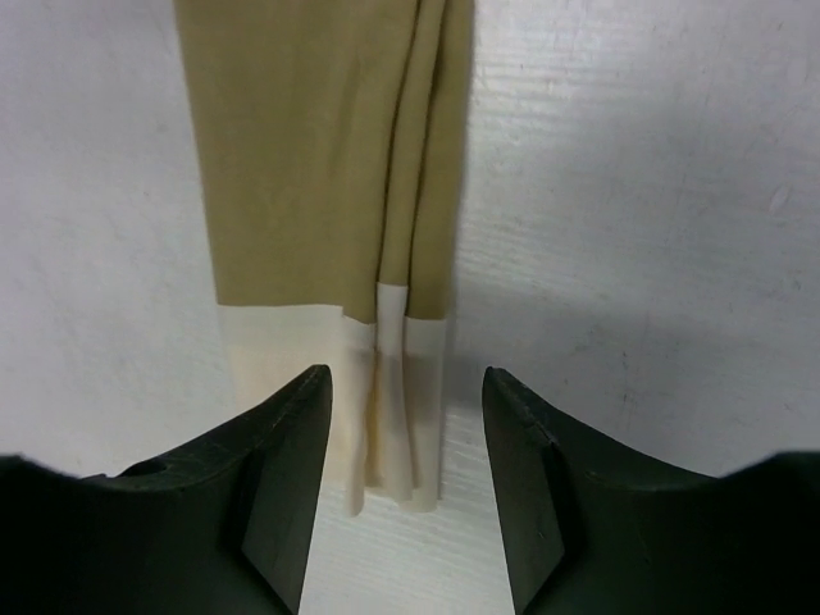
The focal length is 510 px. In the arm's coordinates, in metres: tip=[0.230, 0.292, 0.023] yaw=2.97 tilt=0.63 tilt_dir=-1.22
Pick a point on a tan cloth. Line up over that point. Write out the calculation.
Tan cloth: pixel (328, 103)
Spot straight below the gripper: (413, 350)
Offset right in the picture ≈ -0.027 m
Offset up in the picture ≈ 0.073 m
Picture right, in the arm's axes = (cos(yaw), sin(yaw)) = (cos(2.97), sin(2.97)) = (-0.985, 0.171)
Picture up, in the arm's axes = (-sin(yaw), cos(yaw)) = (-0.171, -0.985)
Move = offset right × picture right + offset up × picture up = -0.027 × (-0.985, 0.171) + 0.073 × (-0.171, -0.985) = (0.014, -0.077) m
Target = tip + move = (0.230, 0.292) + (0.014, -0.077) = (0.244, 0.215) m
Length of the move = √(0.014² + (-0.077)²) = 0.078 m
Lined up already (within 0.02 m)? 0.078 ≥ 0.02, so no
